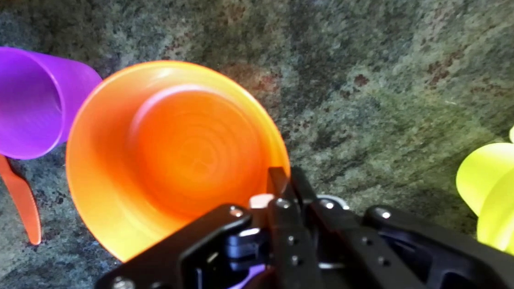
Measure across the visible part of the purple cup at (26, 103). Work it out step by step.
True span: about 7.8 cm
Edge pixels: (15, 158), (38, 53)
Span in the image = sqrt((38 - 15)^2 + (158 - 53)^2) = 107 px
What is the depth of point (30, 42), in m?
0.31
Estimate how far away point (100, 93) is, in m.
0.17
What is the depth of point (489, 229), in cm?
18.0
